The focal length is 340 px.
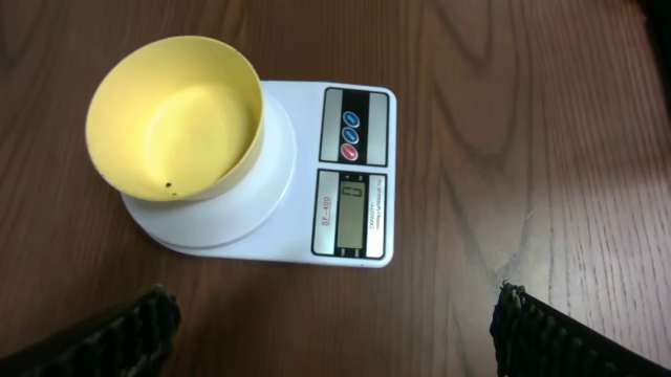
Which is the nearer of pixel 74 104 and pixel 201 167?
pixel 201 167

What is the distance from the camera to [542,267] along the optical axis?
0.856 ft

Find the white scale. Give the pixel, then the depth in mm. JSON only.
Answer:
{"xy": [299, 136], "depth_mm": 280}

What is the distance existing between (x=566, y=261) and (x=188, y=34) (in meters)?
0.402

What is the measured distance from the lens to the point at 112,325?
0.072 metres

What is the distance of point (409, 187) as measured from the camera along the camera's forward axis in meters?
0.285

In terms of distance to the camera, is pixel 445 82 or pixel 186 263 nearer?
pixel 186 263

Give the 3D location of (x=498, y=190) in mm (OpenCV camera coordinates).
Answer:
(132, 1, 279)

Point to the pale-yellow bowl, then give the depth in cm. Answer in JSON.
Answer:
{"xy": [172, 115], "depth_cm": 26.6}

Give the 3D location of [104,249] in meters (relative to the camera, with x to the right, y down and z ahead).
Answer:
(-0.200, 0.052, 0.289)

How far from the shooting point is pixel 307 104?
288 millimetres

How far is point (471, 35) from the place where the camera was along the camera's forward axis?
322 millimetres

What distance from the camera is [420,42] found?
323 mm

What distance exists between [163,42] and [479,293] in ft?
0.962

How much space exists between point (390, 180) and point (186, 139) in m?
0.162

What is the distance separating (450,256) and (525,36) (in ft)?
0.724

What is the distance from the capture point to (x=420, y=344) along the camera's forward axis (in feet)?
0.828

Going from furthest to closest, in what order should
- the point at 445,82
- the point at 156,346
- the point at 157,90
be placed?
the point at 445,82 > the point at 157,90 > the point at 156,346

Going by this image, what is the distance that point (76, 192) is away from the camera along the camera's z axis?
1.003ft
